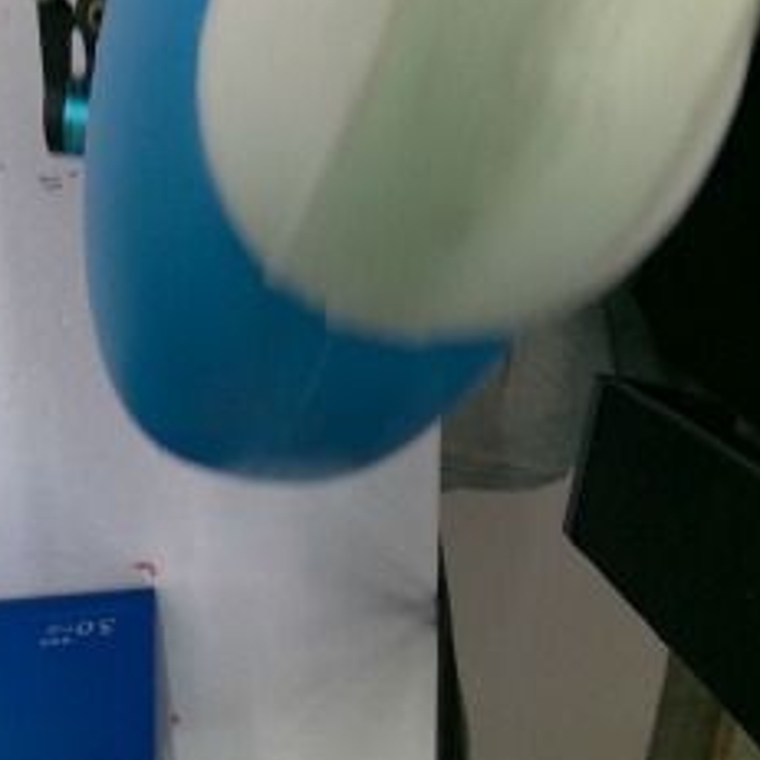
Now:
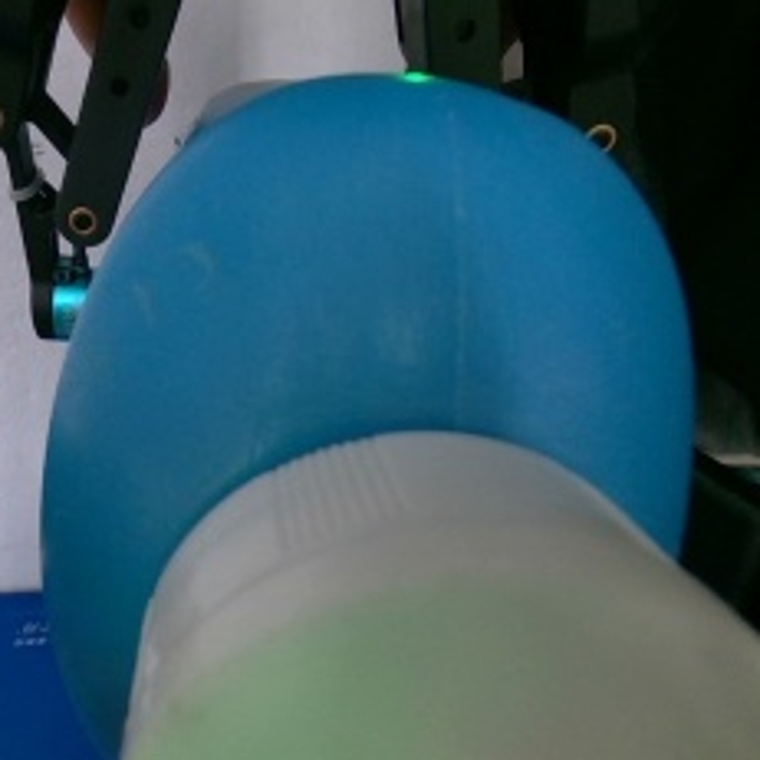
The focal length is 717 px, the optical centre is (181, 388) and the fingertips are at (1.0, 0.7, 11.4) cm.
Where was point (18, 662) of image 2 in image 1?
[46, 662]
